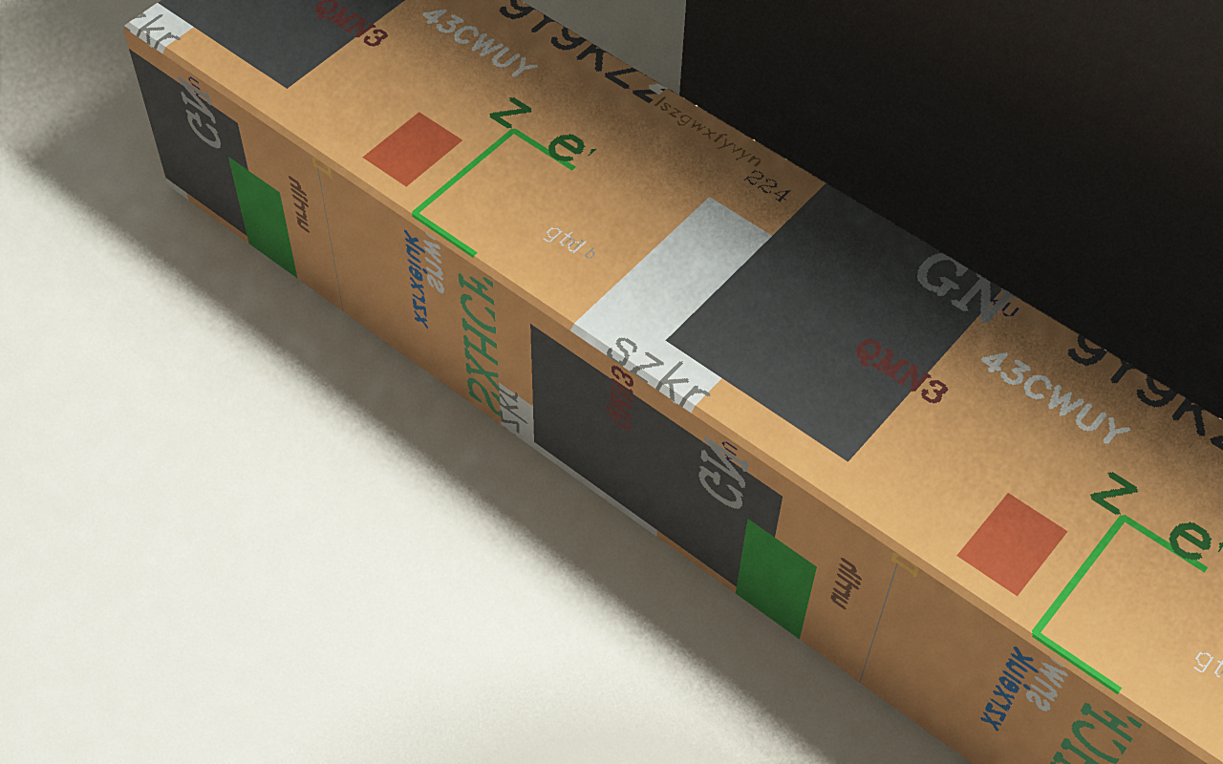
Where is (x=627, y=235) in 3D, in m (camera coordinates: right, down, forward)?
(0.002, -0.020, 0.232)

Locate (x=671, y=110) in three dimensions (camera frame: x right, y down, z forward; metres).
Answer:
(0.009, -0.039, 0.245)

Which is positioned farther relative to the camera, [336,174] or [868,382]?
[336,174]

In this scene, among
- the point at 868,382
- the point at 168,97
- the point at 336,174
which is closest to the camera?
the point at 868,382

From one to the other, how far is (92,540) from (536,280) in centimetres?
7.6

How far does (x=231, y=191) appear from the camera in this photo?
267 millimetres

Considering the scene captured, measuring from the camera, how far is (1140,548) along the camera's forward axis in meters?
0.205

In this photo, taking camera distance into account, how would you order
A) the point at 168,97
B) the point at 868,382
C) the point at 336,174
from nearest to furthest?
the point at 868,382, the point at 336,174, the point at 168,97

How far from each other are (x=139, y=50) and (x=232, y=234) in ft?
0.115

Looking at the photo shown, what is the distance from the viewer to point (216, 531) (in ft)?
0.807

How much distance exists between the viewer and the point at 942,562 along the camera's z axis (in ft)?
0.667

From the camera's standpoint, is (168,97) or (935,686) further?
(168,97)

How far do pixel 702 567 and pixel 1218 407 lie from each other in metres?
0.079

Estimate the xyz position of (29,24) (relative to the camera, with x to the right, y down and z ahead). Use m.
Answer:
(-0.104, -0.064, 0.305)

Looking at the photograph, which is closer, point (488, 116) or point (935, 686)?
point (935, 686)

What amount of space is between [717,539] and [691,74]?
0.080 metres

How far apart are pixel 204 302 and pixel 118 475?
33 millimetres

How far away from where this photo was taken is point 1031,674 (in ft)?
0.665

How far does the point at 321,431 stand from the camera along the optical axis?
0.256m

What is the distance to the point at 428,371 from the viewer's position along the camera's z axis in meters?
0.262

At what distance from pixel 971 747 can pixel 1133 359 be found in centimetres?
6.6

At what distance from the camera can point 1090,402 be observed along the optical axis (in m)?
0.217

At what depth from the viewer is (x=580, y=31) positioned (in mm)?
307
